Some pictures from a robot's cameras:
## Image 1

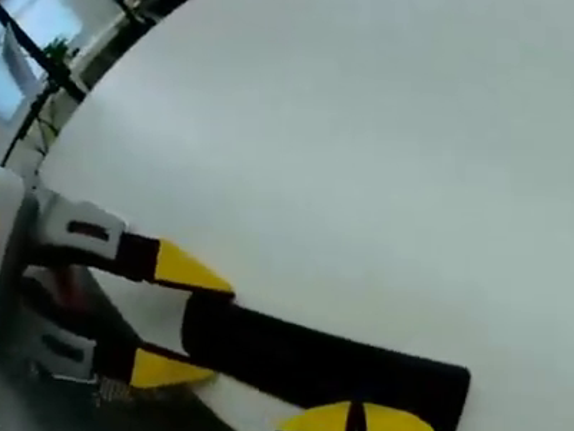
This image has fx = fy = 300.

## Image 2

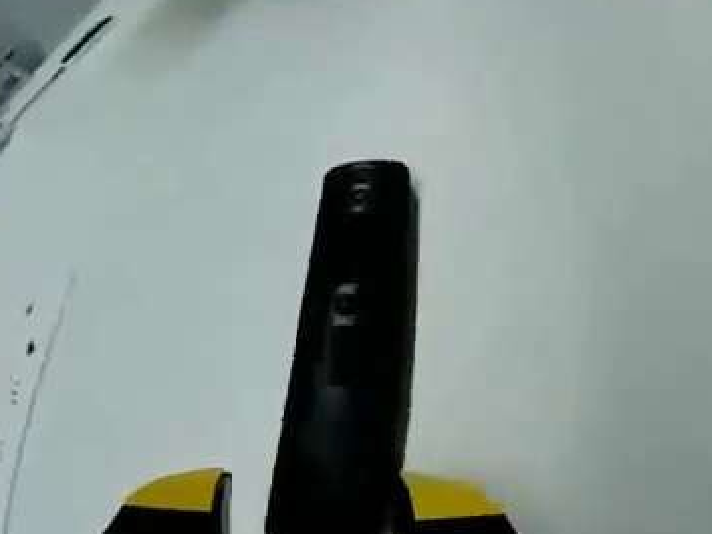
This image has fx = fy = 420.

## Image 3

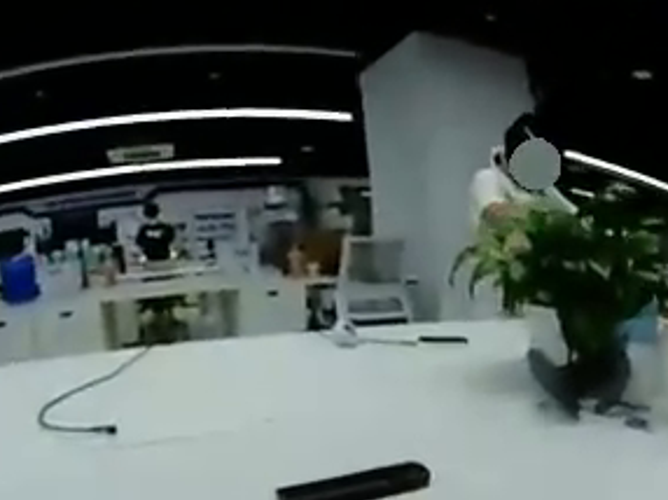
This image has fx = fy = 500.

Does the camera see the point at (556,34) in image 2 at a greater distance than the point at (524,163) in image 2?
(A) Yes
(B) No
(A)
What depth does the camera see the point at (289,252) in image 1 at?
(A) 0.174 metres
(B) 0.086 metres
(A)
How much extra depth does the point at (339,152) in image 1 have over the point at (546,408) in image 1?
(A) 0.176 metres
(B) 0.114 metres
(B)
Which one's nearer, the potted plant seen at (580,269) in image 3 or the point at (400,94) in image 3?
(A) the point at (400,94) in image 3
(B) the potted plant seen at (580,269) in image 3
(B)
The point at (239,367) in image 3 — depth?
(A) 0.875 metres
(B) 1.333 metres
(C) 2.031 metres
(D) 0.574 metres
(A)
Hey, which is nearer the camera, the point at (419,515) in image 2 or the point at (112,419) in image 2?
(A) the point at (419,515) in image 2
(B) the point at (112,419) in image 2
(A)
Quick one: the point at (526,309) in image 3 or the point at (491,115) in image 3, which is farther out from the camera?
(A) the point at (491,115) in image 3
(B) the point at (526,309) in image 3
(A)
